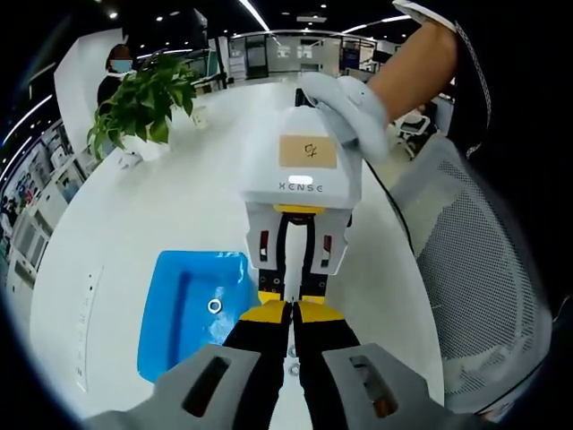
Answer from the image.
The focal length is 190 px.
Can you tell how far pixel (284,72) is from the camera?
About 436.5 cm
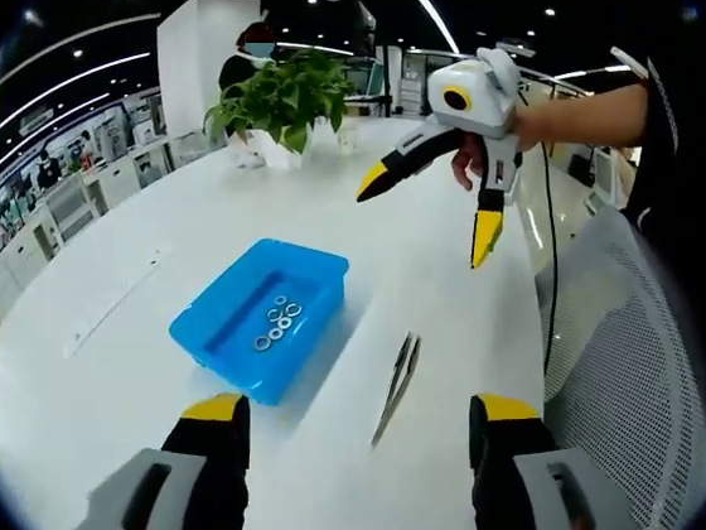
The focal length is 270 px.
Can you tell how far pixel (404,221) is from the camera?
About 45.2 cm
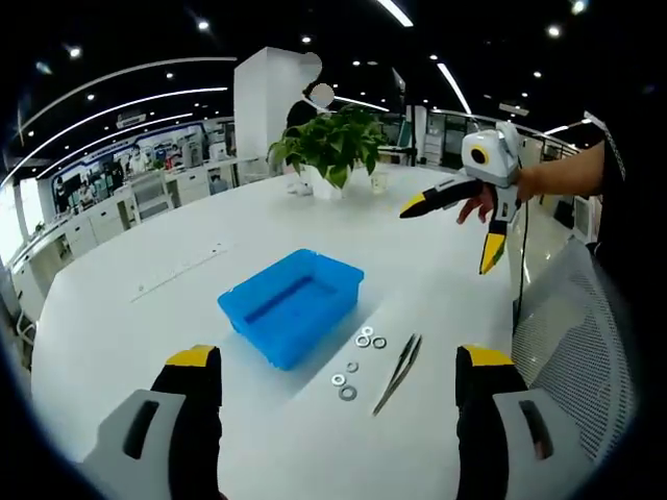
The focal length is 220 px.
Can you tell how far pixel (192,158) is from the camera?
About 244.9 cm
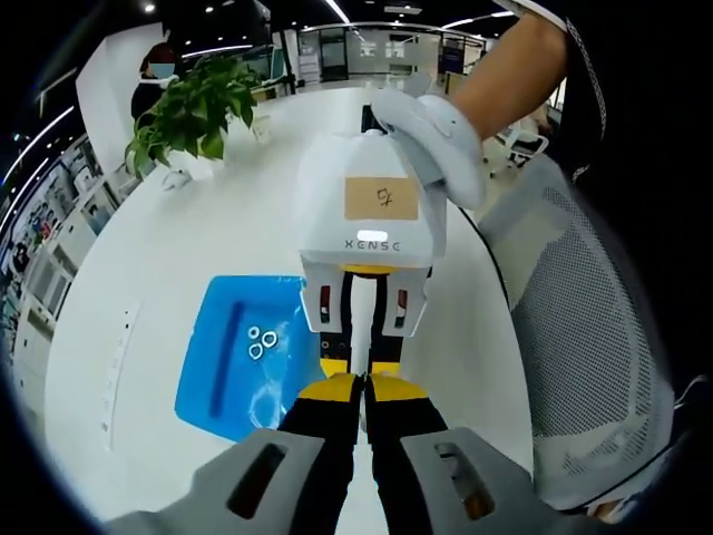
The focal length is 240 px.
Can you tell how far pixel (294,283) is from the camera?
About 23.2 cm
